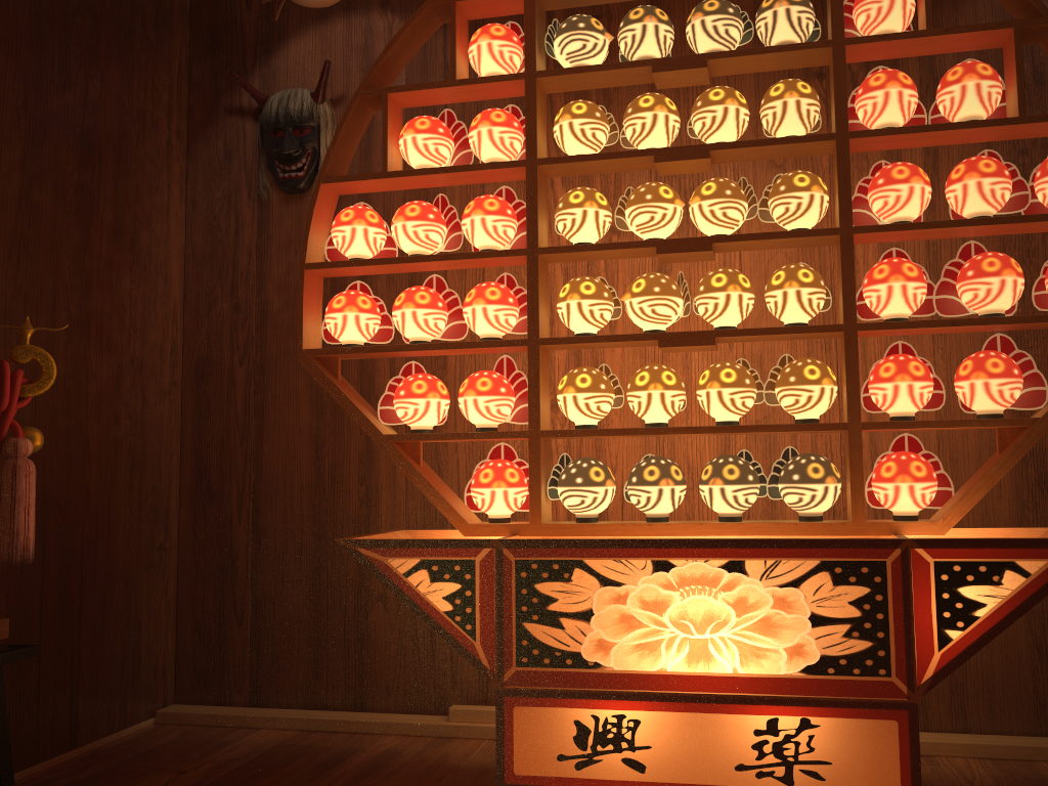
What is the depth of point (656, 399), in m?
2.069
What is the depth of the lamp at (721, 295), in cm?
212.4
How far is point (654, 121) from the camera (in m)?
2.126
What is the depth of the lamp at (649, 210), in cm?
218.0
